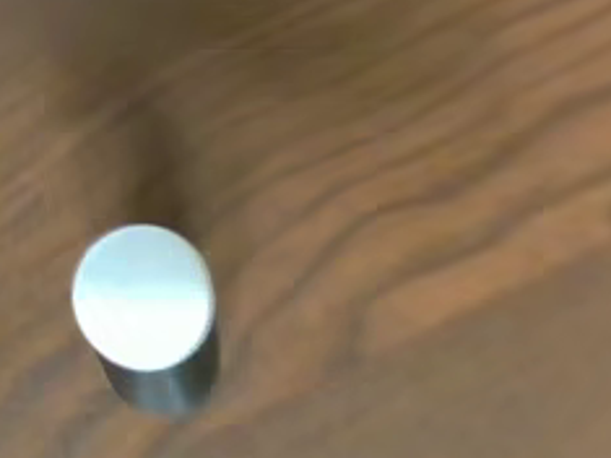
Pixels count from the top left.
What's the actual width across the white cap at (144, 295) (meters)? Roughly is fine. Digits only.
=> 0.03
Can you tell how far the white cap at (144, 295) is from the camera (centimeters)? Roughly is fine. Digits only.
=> 18
